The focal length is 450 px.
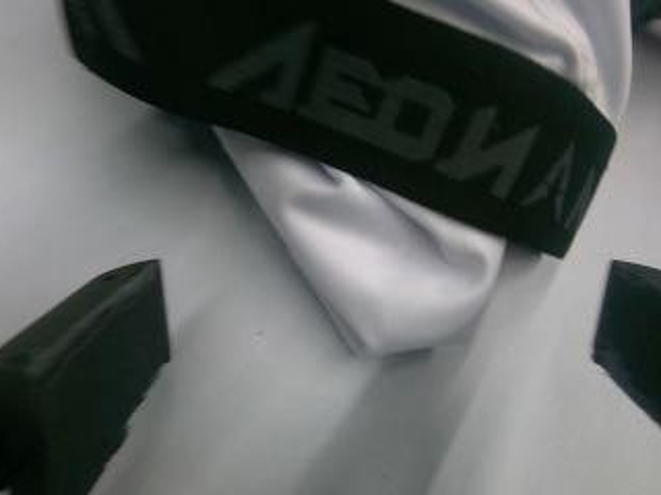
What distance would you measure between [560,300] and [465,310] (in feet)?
0.183

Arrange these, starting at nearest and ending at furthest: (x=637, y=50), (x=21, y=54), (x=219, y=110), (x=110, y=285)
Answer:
(x=110, y=285) < (x=219, y=110) < (x=21, y=54) < (x=637, y=50)

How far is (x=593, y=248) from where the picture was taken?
15.8 cm

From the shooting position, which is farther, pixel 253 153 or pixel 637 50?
pixel 637 50

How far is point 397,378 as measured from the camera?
11.7 centimetres

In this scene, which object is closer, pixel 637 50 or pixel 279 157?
pixel 279 157

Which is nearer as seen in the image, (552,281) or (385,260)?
(385,260)

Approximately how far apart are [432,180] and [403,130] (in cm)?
1.3

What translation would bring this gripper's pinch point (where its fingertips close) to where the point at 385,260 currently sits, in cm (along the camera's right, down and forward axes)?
(0.1, -0.4, -0.7)

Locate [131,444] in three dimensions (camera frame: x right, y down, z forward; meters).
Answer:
(-0.042, 0.042, 0.096)

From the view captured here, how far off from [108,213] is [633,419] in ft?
0.523

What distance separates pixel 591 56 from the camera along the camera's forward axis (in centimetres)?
9.8

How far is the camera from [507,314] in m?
0.135

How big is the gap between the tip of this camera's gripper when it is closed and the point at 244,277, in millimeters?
35

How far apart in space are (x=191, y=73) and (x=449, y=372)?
98mm

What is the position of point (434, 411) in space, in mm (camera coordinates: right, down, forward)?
(27, 43, 115)

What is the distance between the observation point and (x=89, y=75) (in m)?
0.137

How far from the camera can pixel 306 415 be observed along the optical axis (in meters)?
0.107

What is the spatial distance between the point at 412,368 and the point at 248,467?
4.8 cm

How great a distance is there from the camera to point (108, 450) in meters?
0.070

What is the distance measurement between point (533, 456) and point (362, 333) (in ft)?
0.194

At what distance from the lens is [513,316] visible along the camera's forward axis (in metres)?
0.135

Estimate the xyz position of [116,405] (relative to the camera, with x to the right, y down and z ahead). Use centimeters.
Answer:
(-3.4, 2.5, 7.2)

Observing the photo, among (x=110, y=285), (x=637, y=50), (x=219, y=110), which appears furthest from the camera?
(x=637, y=50)

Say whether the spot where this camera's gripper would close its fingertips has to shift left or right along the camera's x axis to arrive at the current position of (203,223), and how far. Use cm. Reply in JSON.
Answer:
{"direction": "left", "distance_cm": 4.7}

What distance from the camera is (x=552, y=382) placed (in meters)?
0.128

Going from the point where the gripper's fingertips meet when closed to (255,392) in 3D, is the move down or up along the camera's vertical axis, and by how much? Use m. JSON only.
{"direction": "down", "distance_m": 0.027}
